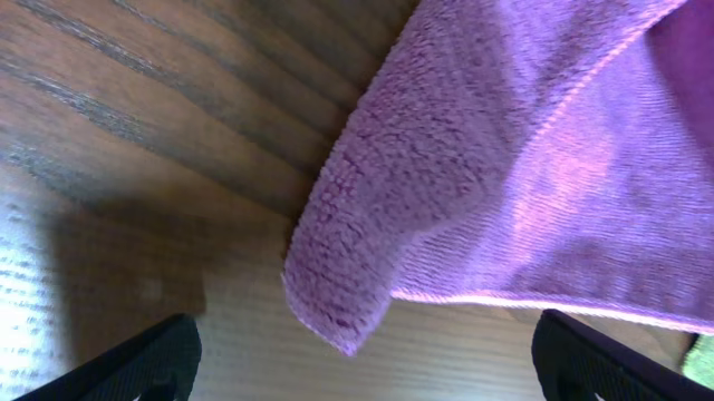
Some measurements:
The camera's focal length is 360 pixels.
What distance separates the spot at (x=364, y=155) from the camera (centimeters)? 11.2 centimeters
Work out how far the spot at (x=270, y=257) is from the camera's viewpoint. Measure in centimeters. 11.4 centimeters
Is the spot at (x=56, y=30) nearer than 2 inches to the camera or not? nope
